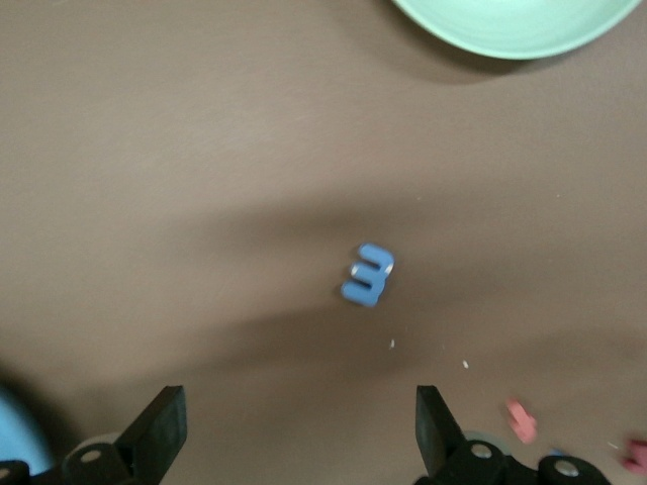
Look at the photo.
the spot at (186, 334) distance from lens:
0.249 meters.
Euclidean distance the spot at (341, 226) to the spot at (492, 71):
0.135 meters.
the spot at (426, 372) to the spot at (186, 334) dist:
0.164 meters.
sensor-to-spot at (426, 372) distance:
0.273 meters.
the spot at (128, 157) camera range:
0.226 meters.
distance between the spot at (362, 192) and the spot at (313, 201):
0.031 meters.
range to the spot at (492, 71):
0.242 meters.
